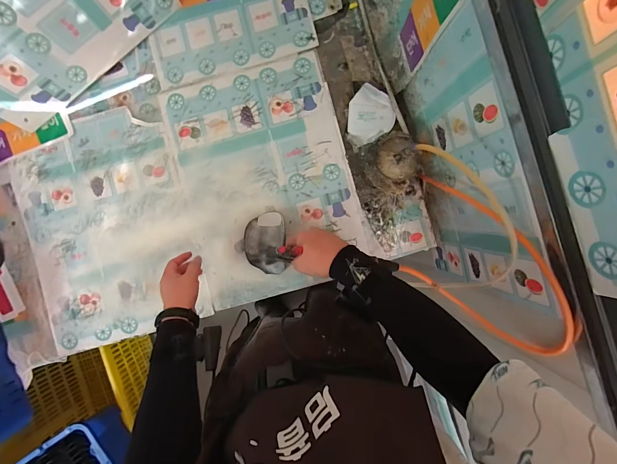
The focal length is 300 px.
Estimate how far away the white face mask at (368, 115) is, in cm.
69.5
